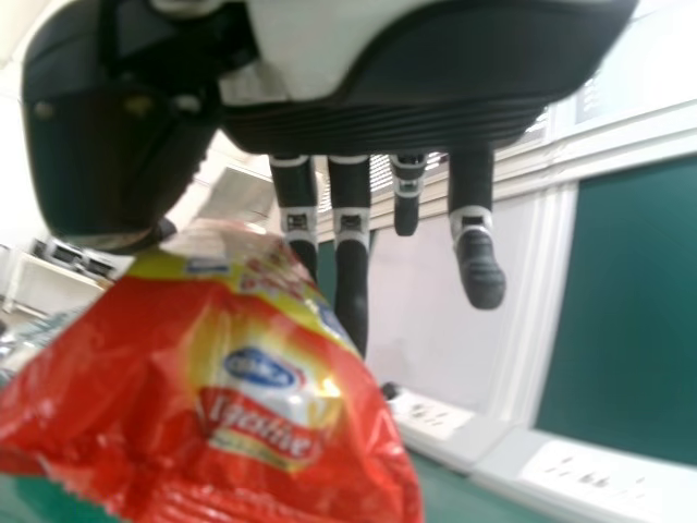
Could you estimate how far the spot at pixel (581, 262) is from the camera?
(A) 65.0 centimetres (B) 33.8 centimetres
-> (A)
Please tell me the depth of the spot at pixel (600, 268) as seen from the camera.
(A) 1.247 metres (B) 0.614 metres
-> (B)
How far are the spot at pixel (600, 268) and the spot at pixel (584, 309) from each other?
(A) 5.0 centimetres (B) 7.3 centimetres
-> (B)
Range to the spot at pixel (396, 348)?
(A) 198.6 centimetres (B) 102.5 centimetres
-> (B)
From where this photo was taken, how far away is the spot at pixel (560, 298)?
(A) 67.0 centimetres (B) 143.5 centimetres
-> (A)
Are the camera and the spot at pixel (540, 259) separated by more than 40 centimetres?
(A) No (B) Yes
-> (B)
